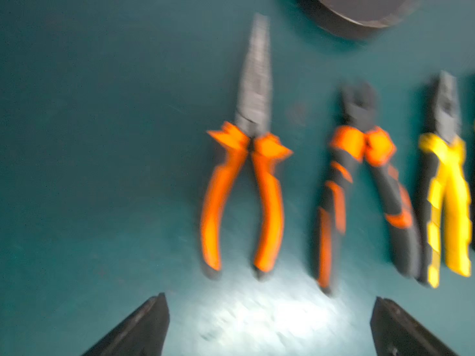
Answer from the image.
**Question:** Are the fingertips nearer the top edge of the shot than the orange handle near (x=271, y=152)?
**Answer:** No.

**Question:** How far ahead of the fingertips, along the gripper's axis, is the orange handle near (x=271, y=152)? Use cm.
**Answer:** 7.8 centimeters.

